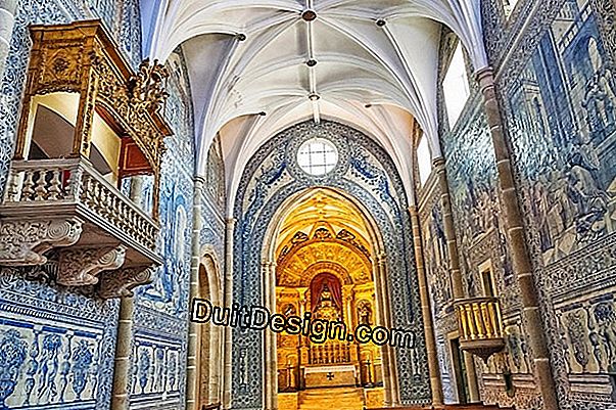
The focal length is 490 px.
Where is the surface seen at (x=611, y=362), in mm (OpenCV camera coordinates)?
(3510, 1820, 5656)

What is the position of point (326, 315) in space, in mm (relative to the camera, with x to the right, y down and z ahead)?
(1121, 6727, 29812)

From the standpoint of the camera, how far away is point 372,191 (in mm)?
17281

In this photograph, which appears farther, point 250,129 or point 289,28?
point 250,129

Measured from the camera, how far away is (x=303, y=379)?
27.4 m

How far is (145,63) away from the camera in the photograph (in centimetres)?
704

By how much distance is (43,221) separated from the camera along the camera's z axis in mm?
4844

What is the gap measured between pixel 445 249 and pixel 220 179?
762cm

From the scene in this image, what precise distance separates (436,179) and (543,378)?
6.78 m

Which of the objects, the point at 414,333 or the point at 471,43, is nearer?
the point at 471,43

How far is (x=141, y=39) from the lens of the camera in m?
8.98

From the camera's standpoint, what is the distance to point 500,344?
28.8 ft

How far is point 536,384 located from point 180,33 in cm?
931

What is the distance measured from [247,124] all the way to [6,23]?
1151cm

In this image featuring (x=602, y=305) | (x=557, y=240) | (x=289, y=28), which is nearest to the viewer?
(x=602, y=305)

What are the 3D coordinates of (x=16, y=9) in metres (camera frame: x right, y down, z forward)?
(-3.18, -2.13, 5.34)

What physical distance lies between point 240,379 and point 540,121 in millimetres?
11786

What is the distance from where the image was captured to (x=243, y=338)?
15609mm

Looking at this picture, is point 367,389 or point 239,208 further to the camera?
point 367,389

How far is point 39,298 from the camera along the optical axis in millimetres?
5492

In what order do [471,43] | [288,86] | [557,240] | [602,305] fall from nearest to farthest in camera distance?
1. [602,305]
2. [557,240]
3. [471,43]
4. [288,86]

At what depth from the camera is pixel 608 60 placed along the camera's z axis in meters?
5.43

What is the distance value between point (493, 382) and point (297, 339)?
21014 mm
